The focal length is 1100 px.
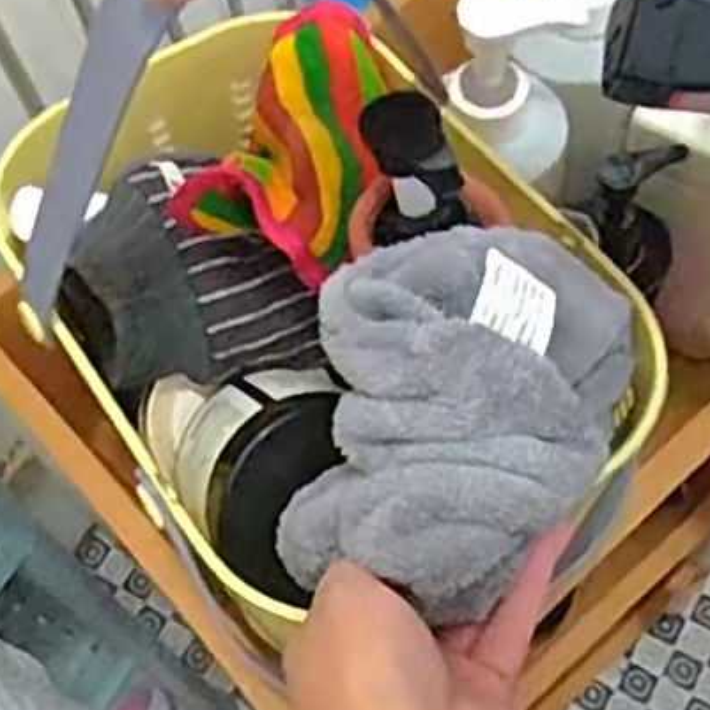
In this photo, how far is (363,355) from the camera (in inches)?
13.52

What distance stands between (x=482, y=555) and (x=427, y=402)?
0.159 feet

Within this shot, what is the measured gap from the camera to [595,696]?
1.781 feet

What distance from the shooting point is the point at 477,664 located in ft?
1.10

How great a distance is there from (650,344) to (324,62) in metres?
0.18

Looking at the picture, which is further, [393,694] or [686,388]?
[686,388]

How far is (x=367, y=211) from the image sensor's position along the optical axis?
0.40 meters

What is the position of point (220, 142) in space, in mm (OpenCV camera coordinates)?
(-73, -116, 601)

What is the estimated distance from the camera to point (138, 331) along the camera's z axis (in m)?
0.45

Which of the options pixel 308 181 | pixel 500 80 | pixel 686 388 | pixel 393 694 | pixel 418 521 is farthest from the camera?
pixel 686 388

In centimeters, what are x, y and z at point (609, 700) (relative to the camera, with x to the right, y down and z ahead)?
(12.7, 17.3, 54.2)

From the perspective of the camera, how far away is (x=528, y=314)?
0.35 metres

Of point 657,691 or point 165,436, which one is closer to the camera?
point 165,436

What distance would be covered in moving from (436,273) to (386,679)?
13.6 centimetres

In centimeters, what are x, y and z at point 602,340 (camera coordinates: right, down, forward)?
(8.9, -0.5, 39.3)

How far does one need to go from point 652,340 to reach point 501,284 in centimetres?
9.9

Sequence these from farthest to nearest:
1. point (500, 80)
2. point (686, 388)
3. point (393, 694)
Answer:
point (686, 388)
point (500, 80)
point (393, 694)

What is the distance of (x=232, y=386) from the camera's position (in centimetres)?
46.9

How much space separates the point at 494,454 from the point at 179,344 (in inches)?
6.94

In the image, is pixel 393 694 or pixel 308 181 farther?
pixel 308 181

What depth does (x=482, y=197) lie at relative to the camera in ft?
1.32

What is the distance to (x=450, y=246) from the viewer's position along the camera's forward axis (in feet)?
1.20
